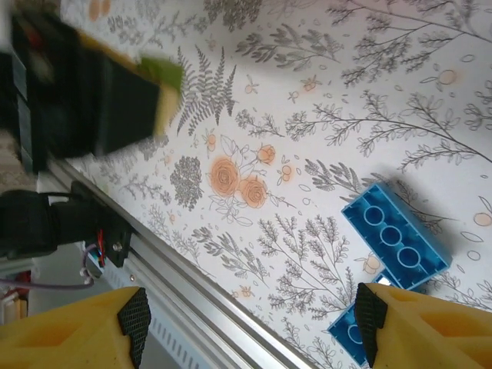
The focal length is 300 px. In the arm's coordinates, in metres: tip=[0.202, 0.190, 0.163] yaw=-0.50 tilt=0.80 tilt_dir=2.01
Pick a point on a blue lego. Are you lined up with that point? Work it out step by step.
Blue lego: at (412, 255)
Where the gripper would land if it went straight down: (378, 236)
Offset right in the image: about 0.021 m
Offset up in the image: about -0.010 m
Image right, in the arm's axes = (cos(yaw), sin(yaw)) = (cos(-0.50), sin(-0.50)) = (0.878, -0.479)
Image up, in the arm's axes = (-sin(yaw), cos(yaw)) = (0.479, 0.878)
Move = offset right * image right + offset up * image up = 0.021 * (0.878, -0.479) + (-0.010) * (0.479, 0.878) = (0.014, -0.019) m
New position = tip + move = (0.202, 0.190) + (0.014, -0.019) = (0.216, 0.171) m
Length of the move = sqrt(0.014^2 + (-0.019)^2) = 0.024 m
Lined up (within 0.02 m)? 0.024 >= 0.02, so no
